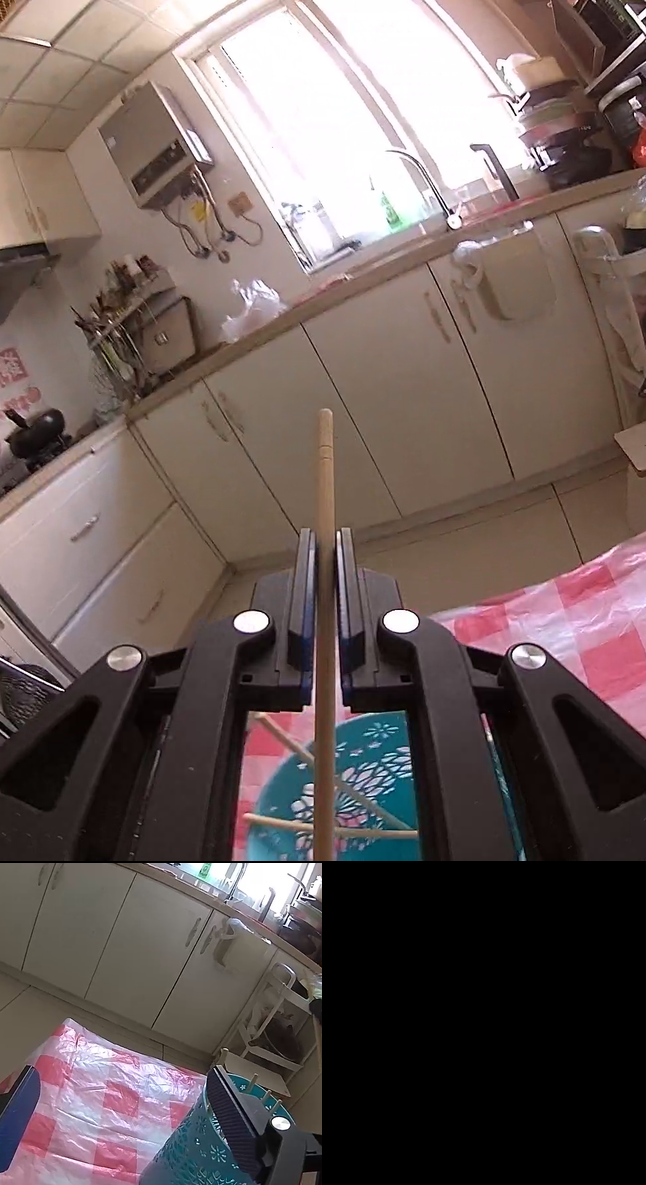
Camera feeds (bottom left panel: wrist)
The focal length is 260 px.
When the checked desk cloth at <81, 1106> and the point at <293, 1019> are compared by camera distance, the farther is the point at <293, 1019>.
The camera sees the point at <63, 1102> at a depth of 32.5 cm.
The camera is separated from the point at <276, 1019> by 125.5 cm.
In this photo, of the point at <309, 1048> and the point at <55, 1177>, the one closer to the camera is the point at <55, 1177>.
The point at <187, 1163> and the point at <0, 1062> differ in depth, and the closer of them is the point at <187, 1163>.
